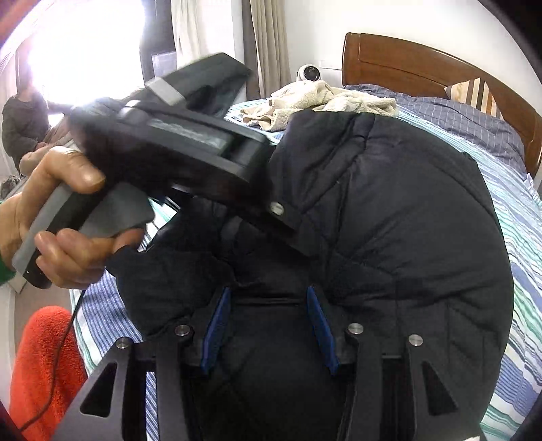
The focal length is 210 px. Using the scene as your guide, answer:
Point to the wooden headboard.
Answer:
(423,64)

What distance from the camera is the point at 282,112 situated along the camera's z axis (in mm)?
451

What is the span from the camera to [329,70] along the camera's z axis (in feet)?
4.776

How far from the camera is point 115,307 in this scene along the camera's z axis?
161 millimetres

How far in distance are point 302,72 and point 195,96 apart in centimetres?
201.5

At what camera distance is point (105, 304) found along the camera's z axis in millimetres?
163

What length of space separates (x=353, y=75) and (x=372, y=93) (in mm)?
317

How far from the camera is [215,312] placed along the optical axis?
92mm

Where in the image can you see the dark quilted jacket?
(389, 210)

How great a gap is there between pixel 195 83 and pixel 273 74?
2.230 meters

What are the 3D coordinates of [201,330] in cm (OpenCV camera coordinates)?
(-2.8, 4.1, 7.9)

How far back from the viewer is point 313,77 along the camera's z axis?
149.9cm

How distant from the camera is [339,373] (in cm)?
6.4

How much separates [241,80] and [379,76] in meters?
1.740

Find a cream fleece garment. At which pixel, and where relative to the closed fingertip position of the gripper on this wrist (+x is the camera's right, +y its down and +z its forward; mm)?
[314, 98], offset (149, -466, 421)

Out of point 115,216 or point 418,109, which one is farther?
point 418,109

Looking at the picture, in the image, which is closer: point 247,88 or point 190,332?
point 190,332

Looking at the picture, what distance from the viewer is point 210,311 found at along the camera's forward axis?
0.302 feet

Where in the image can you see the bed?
(522, 237)

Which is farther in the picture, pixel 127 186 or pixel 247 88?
pixel 247 88

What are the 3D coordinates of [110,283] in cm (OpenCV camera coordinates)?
(-17.6, 5.5, 18.0)
